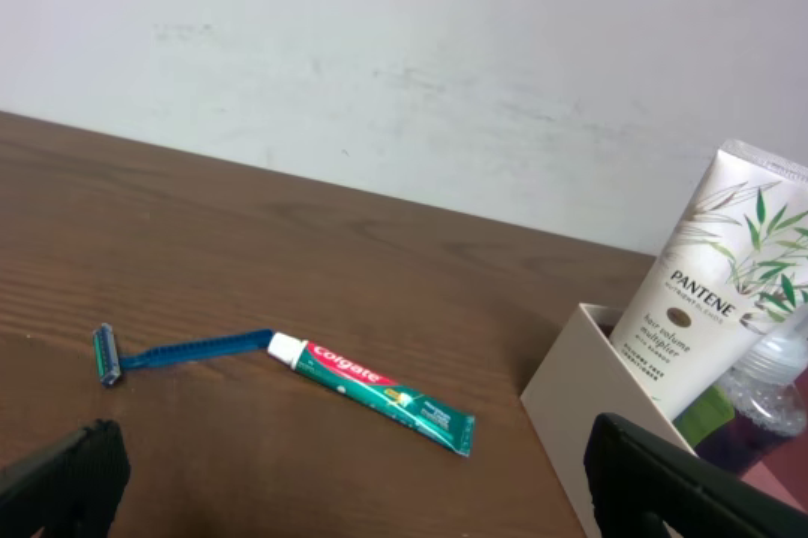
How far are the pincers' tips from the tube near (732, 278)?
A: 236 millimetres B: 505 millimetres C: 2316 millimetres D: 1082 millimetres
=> A
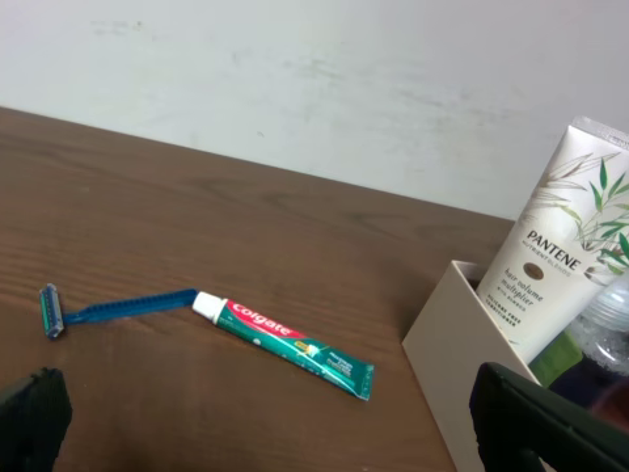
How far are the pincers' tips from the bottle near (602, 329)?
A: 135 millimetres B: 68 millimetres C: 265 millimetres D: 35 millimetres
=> C
